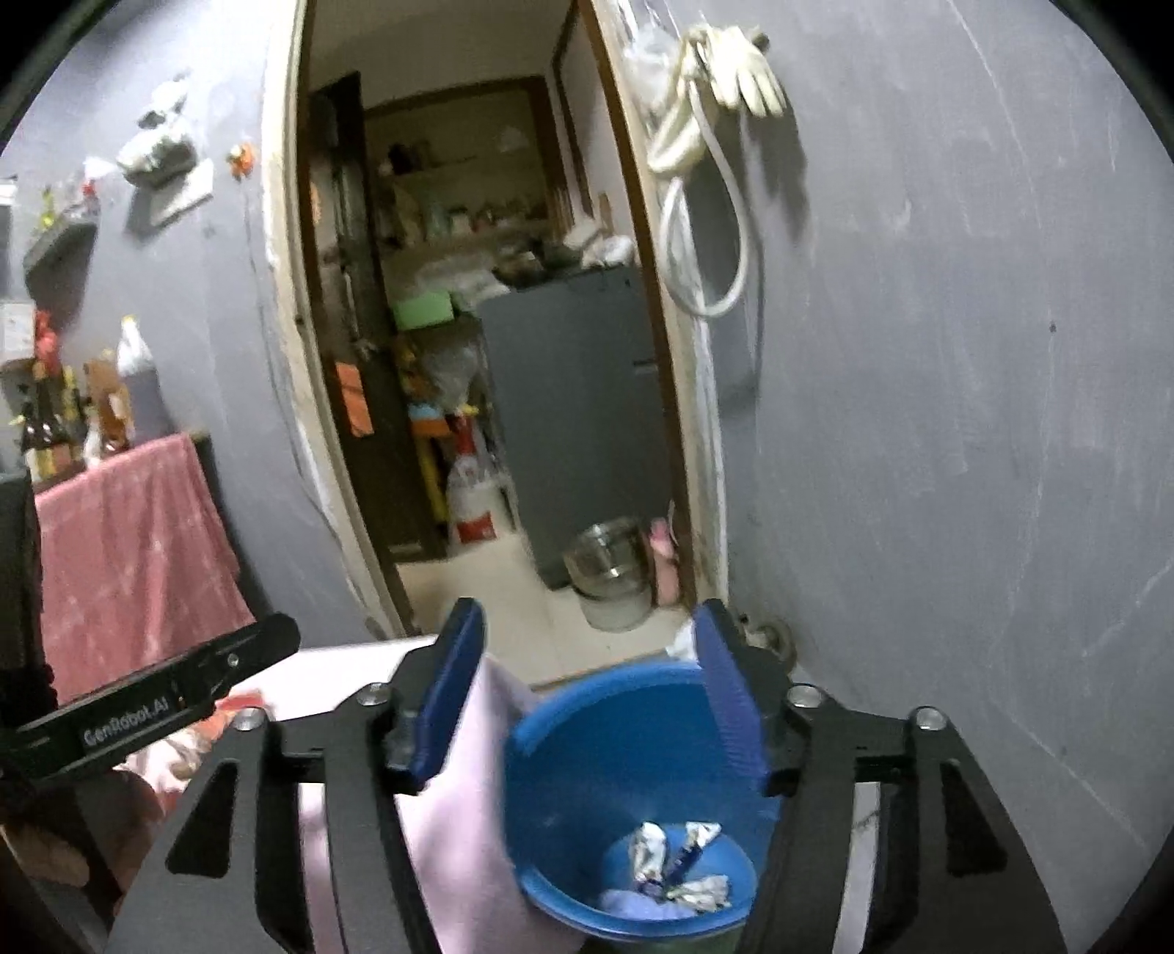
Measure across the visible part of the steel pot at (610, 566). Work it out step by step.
Real size: about 20.2 cm
Edge pixels: (568, 570), (648, 550)
Size in pixels = sqrt((648 - 568)^2 + (570 - 550)^2) = 82 px
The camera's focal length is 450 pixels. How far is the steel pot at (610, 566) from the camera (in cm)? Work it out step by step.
Distance from the camera = focal length * real size / size in pixels = 450 * 20.2 / 82 = 110.9 cm
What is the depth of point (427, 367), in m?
1.830
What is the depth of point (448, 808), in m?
0.211
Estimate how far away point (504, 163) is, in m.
1.678
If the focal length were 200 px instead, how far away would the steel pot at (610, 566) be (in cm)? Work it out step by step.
Distance from the camera = focal length * real size / size in pixels = 200 * 20.2 / 82 = 49.3 cm
